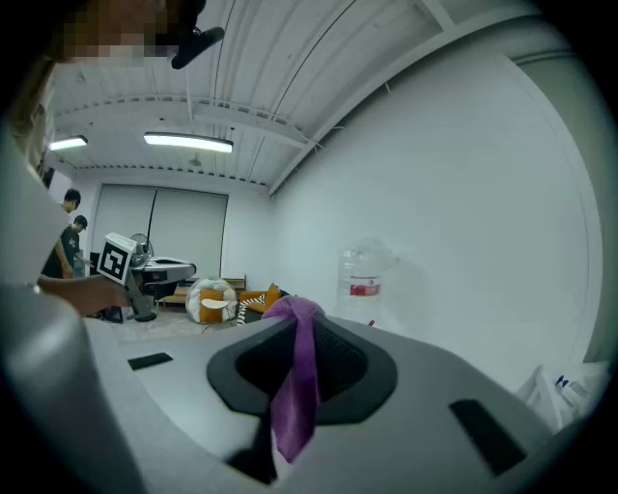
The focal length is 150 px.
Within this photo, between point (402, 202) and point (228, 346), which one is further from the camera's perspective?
point (402, 202)

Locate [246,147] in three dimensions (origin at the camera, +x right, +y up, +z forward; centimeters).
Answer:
(-105.3, 164.3, 204.2)

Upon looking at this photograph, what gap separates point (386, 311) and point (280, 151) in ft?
8.687

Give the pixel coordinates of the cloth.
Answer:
[297,387]

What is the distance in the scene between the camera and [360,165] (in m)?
1.183

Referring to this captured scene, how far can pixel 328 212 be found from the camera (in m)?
1.555

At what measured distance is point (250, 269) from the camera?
3.189 metres

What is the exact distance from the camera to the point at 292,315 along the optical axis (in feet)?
0.352

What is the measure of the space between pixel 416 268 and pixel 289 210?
2255 millimetres

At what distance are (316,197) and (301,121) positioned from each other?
102.4cm

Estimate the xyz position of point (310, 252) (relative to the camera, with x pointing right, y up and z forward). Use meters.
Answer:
(0.008, -0.088, 1.816)

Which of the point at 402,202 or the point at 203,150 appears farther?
the point at 203,150

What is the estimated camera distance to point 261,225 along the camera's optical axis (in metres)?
3.390

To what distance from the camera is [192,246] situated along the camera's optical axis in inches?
108.42

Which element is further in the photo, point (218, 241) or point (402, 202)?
point (218, 241)

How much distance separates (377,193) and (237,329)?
1.196m

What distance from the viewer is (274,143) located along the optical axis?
1989 mm

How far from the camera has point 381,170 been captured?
0.985 meters
